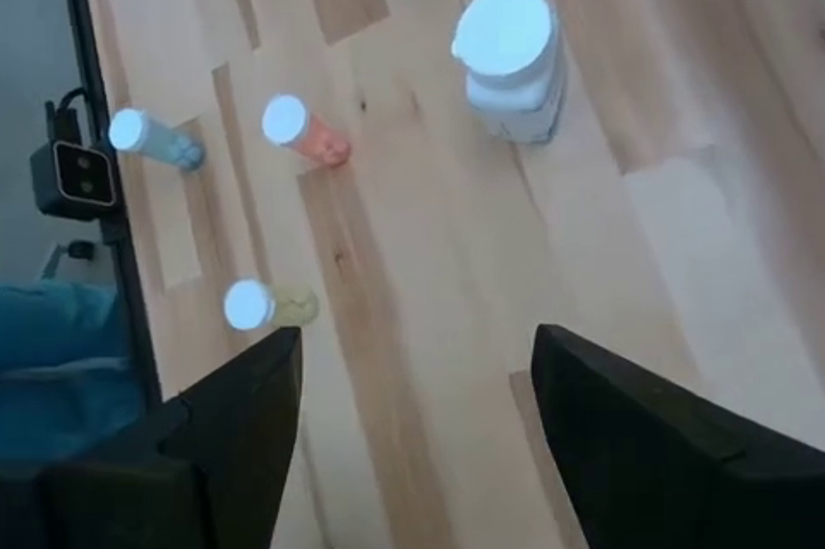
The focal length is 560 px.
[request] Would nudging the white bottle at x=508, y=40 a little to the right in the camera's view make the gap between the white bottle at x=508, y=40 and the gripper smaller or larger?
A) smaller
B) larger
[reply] B
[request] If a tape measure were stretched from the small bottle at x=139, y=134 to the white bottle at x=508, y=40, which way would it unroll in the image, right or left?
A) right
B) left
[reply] A
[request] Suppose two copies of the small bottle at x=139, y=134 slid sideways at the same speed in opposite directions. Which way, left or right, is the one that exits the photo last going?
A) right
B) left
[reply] A
